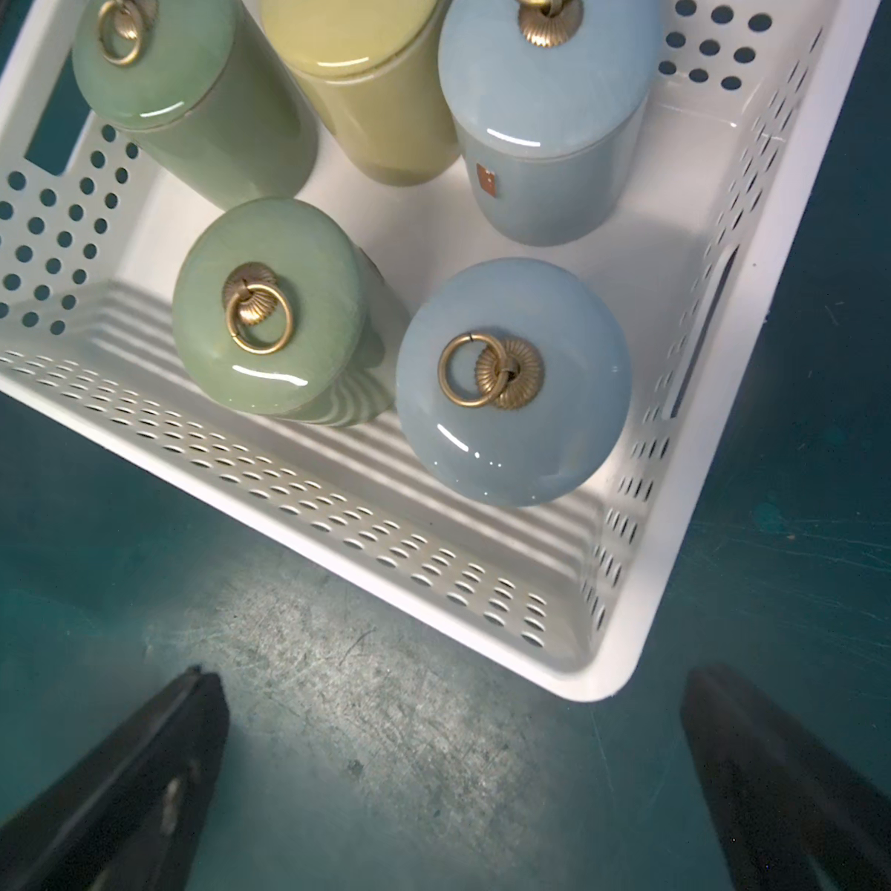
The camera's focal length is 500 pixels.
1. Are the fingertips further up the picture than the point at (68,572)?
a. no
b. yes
a
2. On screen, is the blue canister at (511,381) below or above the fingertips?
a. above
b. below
a
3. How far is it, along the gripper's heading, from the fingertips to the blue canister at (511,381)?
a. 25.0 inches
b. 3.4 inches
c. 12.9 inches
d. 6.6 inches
b
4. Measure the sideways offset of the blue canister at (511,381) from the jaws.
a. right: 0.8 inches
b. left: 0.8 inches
a
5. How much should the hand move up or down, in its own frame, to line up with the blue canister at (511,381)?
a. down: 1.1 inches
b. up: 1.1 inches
b
